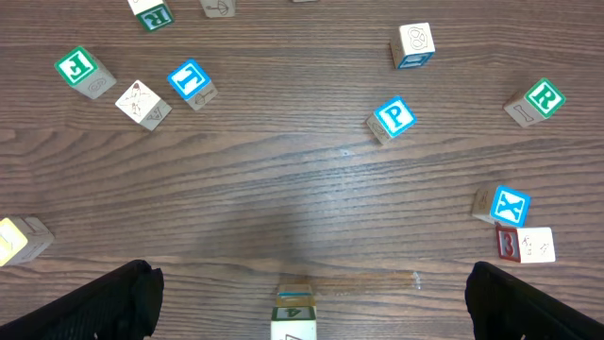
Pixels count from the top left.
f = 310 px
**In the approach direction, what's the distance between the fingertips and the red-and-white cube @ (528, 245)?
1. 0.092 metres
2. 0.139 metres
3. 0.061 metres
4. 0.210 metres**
2.

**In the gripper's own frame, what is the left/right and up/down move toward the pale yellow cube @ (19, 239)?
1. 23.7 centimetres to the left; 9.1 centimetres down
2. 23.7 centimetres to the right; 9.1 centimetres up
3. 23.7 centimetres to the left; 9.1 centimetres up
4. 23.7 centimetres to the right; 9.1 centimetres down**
1.

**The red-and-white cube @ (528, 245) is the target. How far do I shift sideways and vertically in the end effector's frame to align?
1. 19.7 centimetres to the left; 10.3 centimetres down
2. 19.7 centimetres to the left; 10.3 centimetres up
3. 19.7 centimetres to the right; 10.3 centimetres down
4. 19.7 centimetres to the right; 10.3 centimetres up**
3.

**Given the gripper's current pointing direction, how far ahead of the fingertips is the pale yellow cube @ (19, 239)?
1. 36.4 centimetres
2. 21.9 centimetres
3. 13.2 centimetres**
3.

